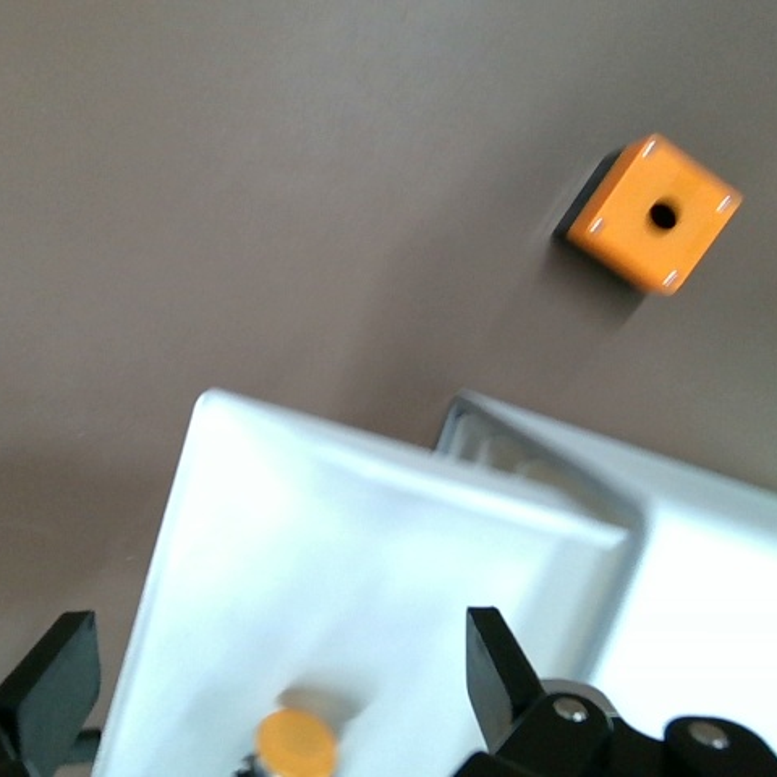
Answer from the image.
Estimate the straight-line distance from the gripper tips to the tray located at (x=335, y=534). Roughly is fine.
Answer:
I estimate 0.12 m.
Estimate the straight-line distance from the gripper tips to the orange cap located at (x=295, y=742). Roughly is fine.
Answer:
I estimate 0.16 m.
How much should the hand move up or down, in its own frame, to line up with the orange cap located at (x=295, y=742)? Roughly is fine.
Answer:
Go 0.12 m down.
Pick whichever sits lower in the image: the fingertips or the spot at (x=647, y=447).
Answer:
In the image, the fingertips appear lower than the spot at (x=647, y=447).
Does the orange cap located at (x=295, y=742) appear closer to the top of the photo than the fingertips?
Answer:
No.
